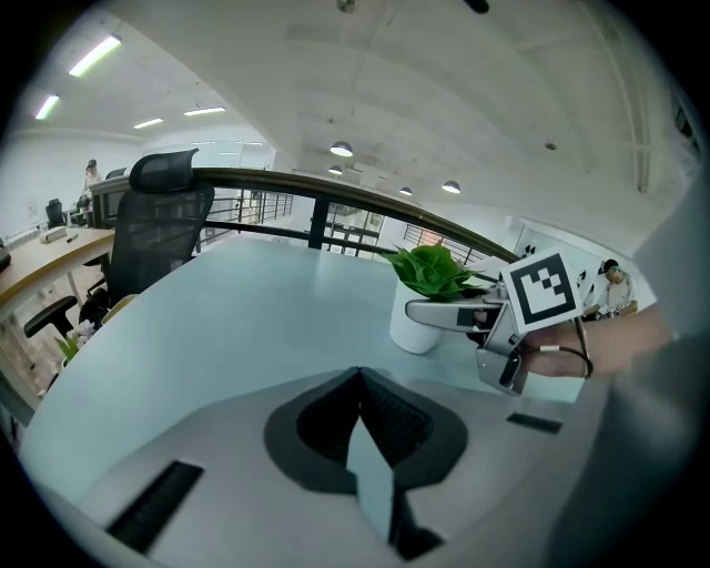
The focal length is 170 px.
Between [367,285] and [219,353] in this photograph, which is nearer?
[219,353]

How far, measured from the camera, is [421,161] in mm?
4837

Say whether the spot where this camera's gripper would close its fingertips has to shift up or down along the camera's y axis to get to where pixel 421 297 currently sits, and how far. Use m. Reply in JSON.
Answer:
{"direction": "up", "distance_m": 0.036}

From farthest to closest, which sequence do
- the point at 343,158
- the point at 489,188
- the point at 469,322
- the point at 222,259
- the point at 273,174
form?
the point at 343,158
the point at 489,188
the point at 273,174
the point at 222,259
the point at 469,322

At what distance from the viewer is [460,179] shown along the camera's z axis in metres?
4.497

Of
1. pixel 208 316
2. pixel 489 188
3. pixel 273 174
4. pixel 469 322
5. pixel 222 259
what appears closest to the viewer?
pixel 469 322

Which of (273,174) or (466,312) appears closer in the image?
(466,312)

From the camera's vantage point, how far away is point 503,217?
3684 mm

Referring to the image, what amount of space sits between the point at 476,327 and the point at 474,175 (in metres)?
6.283

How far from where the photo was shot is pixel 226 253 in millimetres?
404

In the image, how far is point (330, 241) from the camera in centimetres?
74.2

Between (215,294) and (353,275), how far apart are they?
342 mm

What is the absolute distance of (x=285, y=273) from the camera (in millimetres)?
391

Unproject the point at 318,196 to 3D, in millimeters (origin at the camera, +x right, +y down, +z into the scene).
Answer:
(-152, -364, 630)

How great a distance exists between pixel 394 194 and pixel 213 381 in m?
8.301

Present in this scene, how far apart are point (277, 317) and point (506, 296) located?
303mm

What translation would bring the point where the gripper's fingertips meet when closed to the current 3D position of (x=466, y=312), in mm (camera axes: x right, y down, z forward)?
(111, -24, 49)

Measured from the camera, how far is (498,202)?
3.483m

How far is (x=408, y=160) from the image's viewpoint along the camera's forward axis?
16.507 feet

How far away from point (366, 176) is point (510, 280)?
25.172 ft

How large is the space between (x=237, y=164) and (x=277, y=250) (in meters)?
5.609

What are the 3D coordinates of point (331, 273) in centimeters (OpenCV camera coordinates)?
(-6.9, -3.3, 45.7)

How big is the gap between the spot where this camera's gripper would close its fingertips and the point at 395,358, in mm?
142

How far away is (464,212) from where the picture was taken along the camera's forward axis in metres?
4.881

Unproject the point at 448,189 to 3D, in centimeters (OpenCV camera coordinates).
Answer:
(265.1, -275.0, 401.4)

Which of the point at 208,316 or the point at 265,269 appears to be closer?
the point at 208,316

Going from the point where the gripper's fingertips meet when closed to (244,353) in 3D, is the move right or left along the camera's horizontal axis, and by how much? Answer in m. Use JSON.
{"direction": "left", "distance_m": 0.144}
